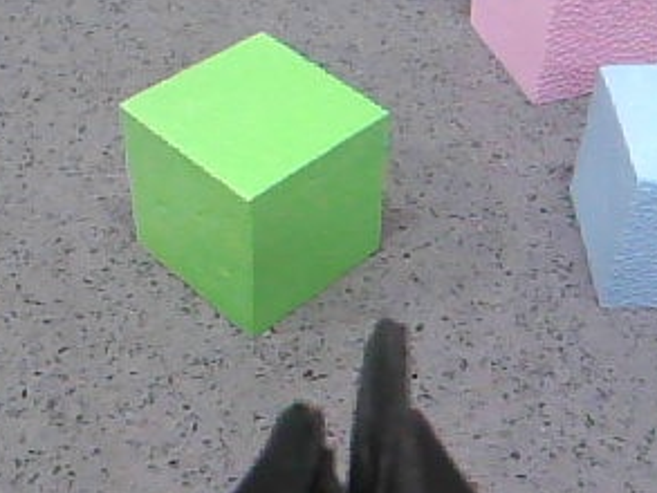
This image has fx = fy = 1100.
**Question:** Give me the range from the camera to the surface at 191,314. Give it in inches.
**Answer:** 14.3in.

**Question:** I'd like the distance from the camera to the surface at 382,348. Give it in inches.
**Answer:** 5.2in.

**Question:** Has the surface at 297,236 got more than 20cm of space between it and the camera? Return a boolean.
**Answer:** True

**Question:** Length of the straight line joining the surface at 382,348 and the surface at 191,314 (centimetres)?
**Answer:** 23.7cm.

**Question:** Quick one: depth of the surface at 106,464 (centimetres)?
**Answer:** 32.1cm.

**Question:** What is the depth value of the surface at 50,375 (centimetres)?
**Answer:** 34.4cm.

